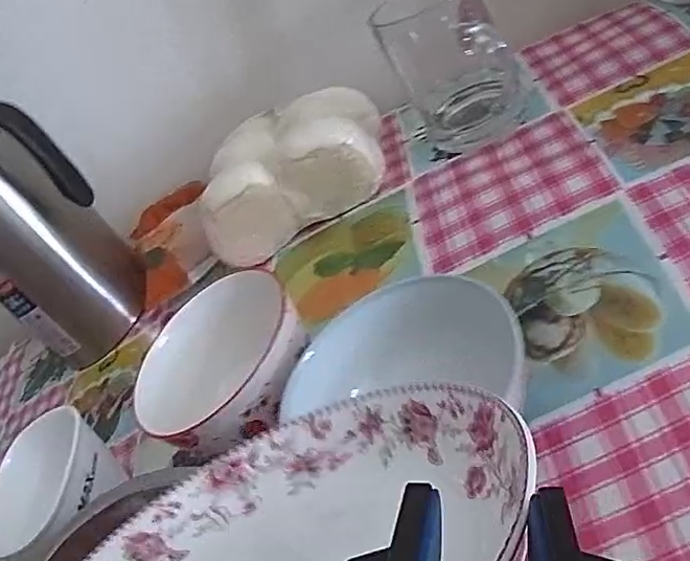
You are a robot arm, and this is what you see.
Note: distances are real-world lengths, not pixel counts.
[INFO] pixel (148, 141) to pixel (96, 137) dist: 5.9 cm
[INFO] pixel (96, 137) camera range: 63.1 cm
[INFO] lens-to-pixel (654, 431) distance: 23.7 cm
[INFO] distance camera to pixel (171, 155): 65.0 cm
